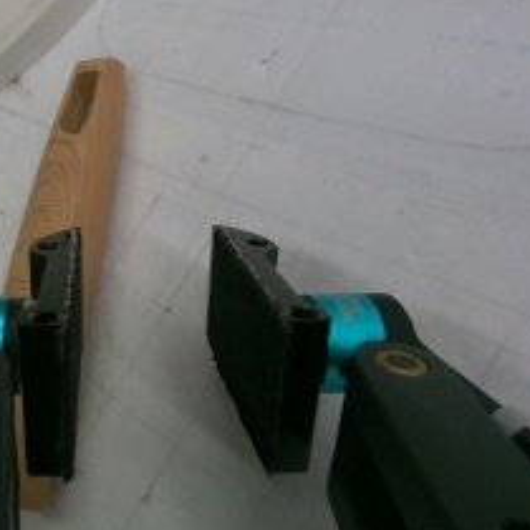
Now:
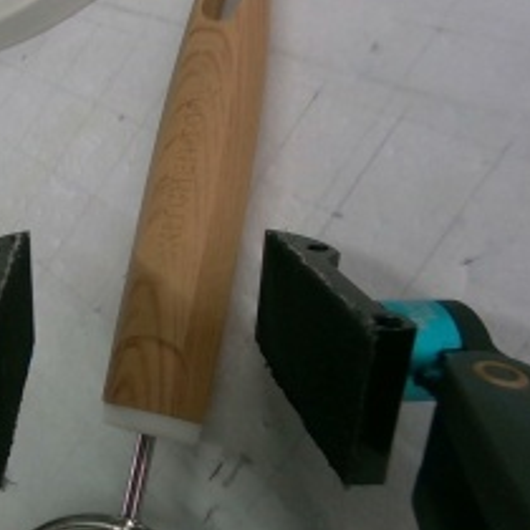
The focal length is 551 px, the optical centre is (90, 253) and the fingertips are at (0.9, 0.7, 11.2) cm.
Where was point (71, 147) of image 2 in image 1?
out of view
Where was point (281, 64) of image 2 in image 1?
[130, 169]
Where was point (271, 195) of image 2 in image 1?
[117, 290]
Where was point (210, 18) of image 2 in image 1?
[69, 131]
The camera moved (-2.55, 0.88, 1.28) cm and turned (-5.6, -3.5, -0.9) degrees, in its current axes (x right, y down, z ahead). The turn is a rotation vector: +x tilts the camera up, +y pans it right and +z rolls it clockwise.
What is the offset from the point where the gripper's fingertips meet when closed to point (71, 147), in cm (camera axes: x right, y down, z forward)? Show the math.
In image 1: out of view, so can't triangulate
Depth ≈ 16.2 cm
Right of the camera = (x - centre x) × depth / focal length = (71 - 90) × 16.2 / 551 = -0.6 cm
Down from the camera = (y - centre y) × depth / focal length = (147 - 253) × 16.2 / 551 = -3.1 cm
From the fingertips = (right, down, depth) - fingertips = (-0.6, -3.1, 16.2) - (0.9, 0.7, 11.2) = (-1.5, -3.8, 5.0) cm
Between the fingers? no
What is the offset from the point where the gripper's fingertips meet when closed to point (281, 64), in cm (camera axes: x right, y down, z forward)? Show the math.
In image 1: (130, 169)
Lens distortion: small
Corrected for the turn = (130, 169) rotated by (5.6, 3.5, 0.9) degrees = (167, 113)
Shift in x = 167 - 281 = -114 px
Pixels from centre = 167 - 90 = 77 px
Depth = (focal length × move right - pixels from centre × move ahead) / shift = (551 × (-2.55) - 77 × 1.28) / (-114) = (-1405.05 - 98.56) / (-114) = -1503.61 / (-114) = 13.2 cm
Right of the camera = (x - centre x) × depth / focal length = (281 - 90) × 13.2 / 551 = 4.6 cm
Down from the camera = (y - centre y) × depth / focal length = (64 - 253) × 13.2 / 551 = -4.5 cm
From the fingertips = (right, down, depth) - fingertips = (4.6, -4.5, 13.2) - (0.9, 0.7, 11.2) = (3.7, -5.2, 2.0) cm
Between the fingers? no
